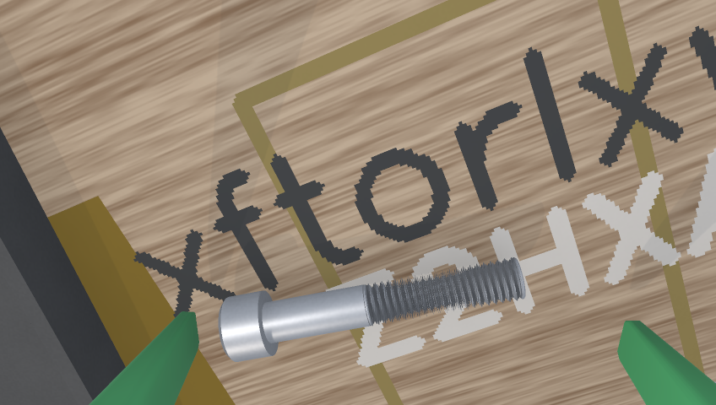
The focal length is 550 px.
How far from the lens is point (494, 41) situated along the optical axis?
0.112 m

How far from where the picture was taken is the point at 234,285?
0.136m

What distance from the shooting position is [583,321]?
0.138 meters

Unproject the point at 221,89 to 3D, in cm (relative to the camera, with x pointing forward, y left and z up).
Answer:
(11.7, 2.9, 2.4)

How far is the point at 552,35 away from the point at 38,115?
11.1 cm

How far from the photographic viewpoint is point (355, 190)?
125 millimetres

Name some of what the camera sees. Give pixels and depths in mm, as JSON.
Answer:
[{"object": "bolt", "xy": [356, 307], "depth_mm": 123}]

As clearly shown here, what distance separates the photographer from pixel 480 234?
0.423 ft

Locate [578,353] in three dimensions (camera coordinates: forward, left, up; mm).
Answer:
(142, -57, -39)

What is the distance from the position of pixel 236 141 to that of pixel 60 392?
87 mm

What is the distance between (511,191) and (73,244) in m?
0.105

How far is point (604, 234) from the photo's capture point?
12.9 cm

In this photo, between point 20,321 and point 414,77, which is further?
point 20,321

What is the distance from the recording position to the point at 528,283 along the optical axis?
5.28 inches

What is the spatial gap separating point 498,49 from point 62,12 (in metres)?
0.089

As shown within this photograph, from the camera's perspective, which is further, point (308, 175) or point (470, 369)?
point (470, 369)

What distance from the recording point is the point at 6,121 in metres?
0.120
